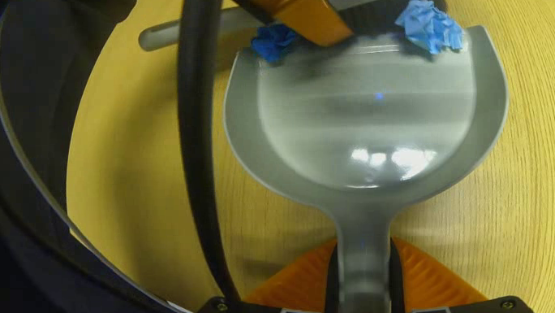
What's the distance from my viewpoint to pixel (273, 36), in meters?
0.185
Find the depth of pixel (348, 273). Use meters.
0.115
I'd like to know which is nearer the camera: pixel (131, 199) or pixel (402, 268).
pixel (402, 268)
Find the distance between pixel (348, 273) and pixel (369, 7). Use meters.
0.200
